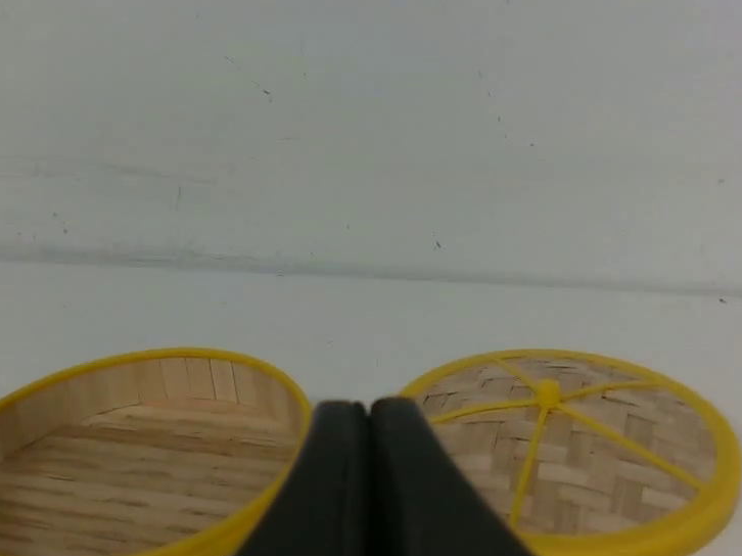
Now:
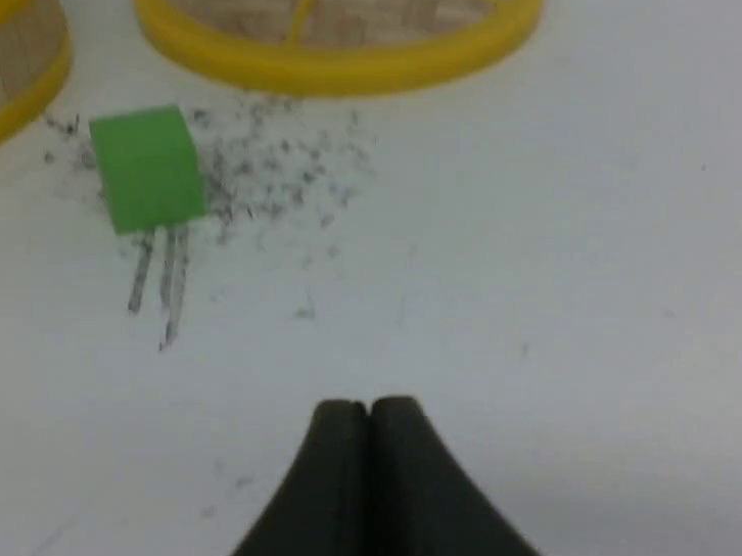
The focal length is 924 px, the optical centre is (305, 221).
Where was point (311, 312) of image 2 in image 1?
out of view
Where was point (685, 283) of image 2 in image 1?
out of view
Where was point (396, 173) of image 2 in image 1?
out of view
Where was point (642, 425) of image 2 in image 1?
out of view
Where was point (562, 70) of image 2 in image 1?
out of view
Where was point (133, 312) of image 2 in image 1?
out of view
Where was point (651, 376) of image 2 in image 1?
out of view
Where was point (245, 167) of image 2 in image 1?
out of view
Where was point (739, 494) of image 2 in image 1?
out of view
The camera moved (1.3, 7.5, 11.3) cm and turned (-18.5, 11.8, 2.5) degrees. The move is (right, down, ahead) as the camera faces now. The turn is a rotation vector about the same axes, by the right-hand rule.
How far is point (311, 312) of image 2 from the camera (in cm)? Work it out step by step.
In image 1: out of view, so can't triangulate
Depth ≈ 32.3 cm
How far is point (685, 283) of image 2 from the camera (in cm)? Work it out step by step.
In image 1: out of view, so can't triangulate
Depth ≈ 33.0 cm
